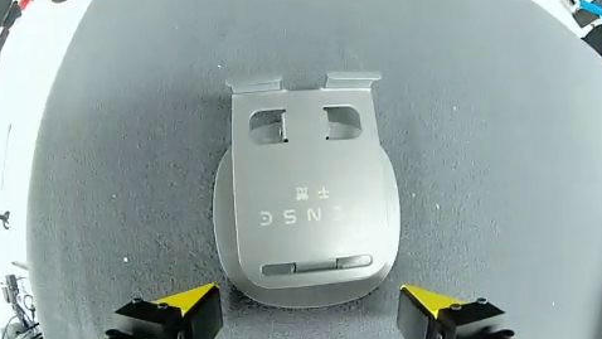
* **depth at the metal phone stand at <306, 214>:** 3.8 inches.
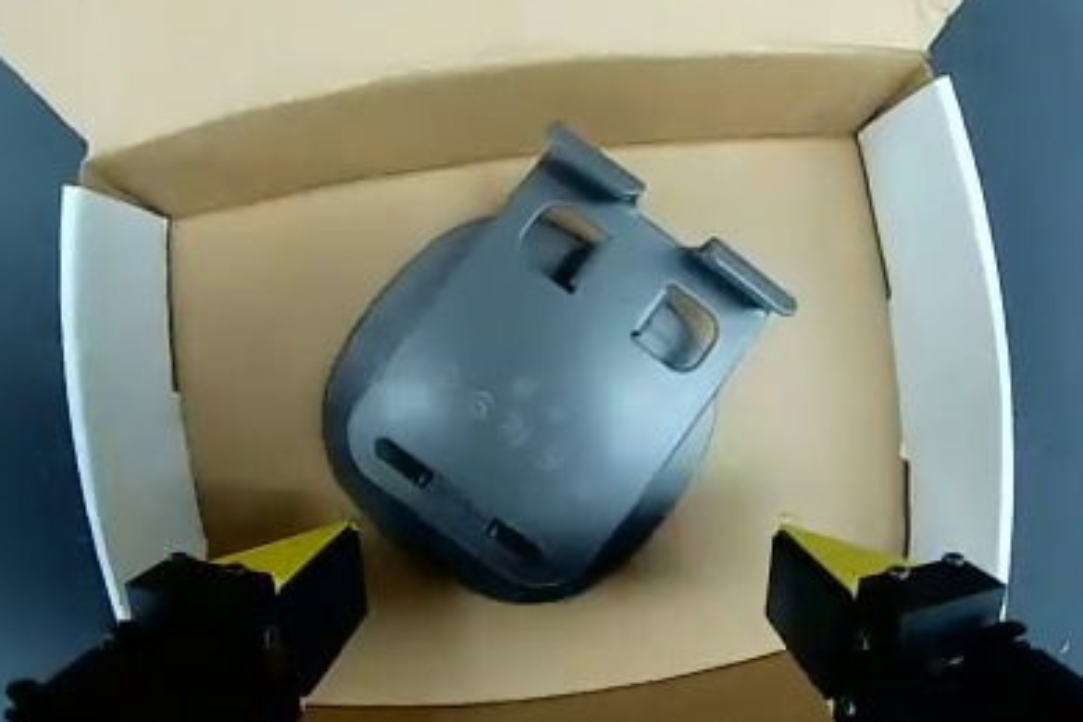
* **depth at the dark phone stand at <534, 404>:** 4.3 inches.
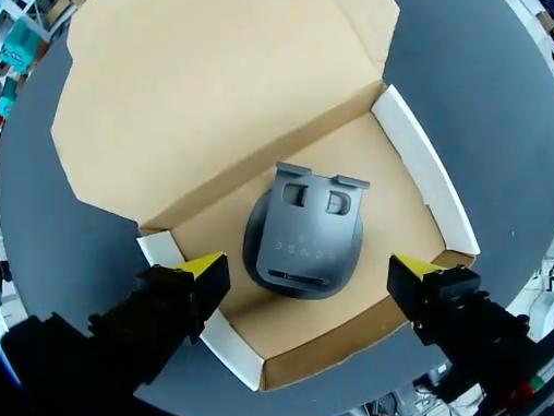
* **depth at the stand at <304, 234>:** 5.5 inches.
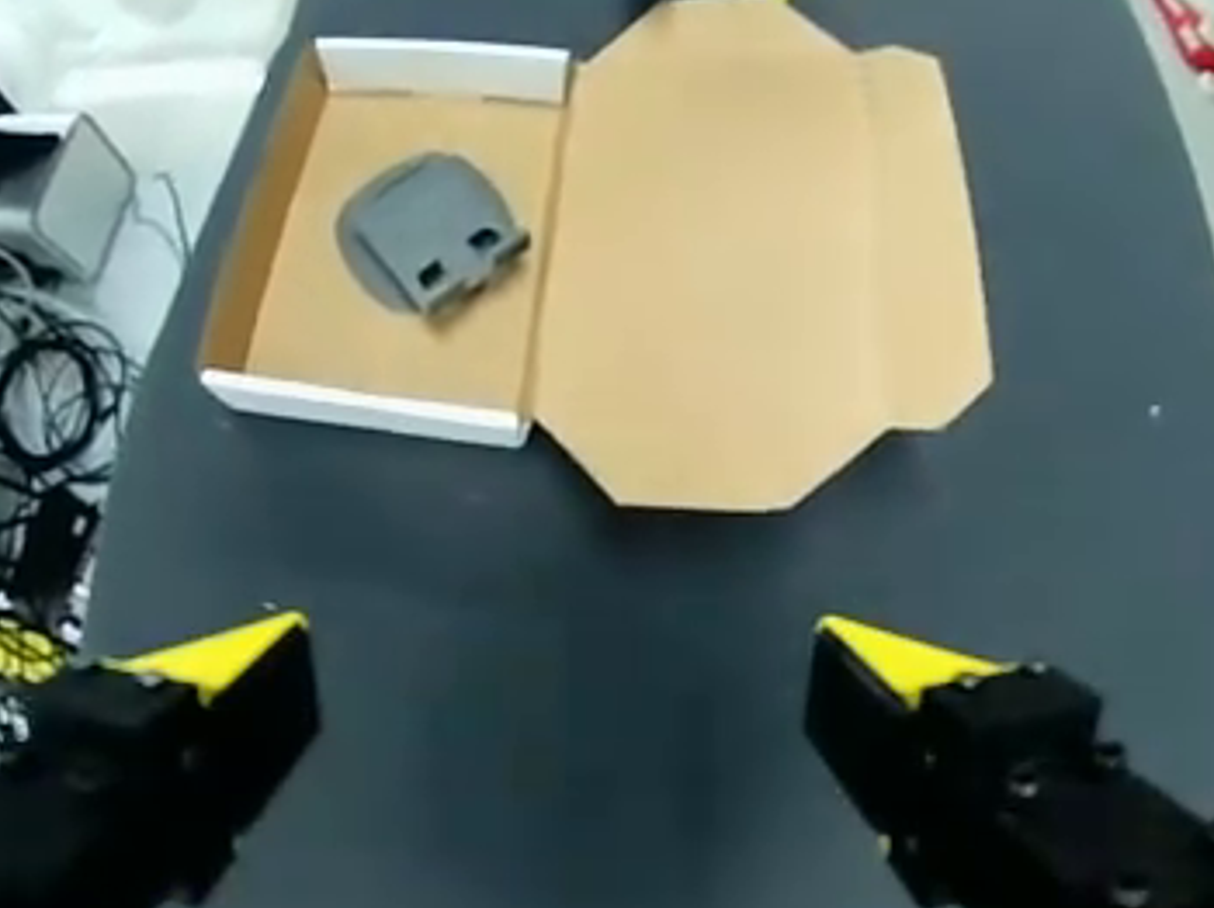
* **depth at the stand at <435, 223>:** 13.5 inches.
